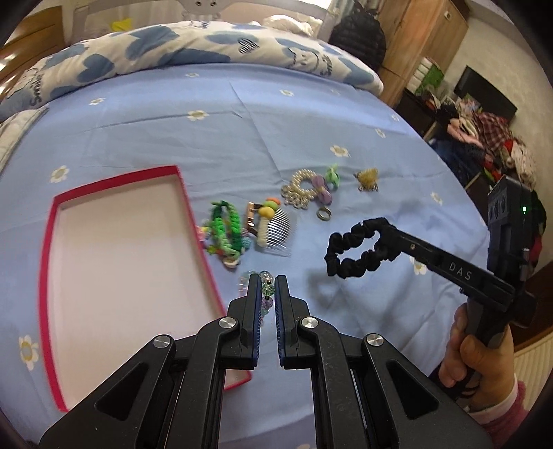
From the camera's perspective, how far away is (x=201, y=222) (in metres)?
0.266

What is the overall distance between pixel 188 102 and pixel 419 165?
719mm

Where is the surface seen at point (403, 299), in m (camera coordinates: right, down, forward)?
(0.199, 0.105, 0.252)

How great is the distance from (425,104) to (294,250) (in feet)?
6.994

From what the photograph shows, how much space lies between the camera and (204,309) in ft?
0.663

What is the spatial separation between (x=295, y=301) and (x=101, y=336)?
0.687 feet

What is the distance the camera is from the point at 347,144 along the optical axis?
48.6cm

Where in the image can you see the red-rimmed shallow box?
(48, 241)

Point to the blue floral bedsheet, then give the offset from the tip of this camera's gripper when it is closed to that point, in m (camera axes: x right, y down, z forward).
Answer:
(214, 138), offset (-0.099, -0.204, 0.242)

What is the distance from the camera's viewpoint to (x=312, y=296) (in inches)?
9.36

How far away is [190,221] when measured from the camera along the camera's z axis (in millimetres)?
252

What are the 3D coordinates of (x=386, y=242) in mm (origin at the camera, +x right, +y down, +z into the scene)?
(121, 15, 191)

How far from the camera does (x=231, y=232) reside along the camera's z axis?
0.250 m

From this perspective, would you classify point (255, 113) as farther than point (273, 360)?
Yes

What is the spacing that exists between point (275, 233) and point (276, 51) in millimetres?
852

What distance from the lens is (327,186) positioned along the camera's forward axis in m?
0.354

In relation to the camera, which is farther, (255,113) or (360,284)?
(255,113)

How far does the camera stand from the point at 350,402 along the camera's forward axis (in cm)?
3.9

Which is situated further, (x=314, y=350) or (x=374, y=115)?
(x=374, y=115)
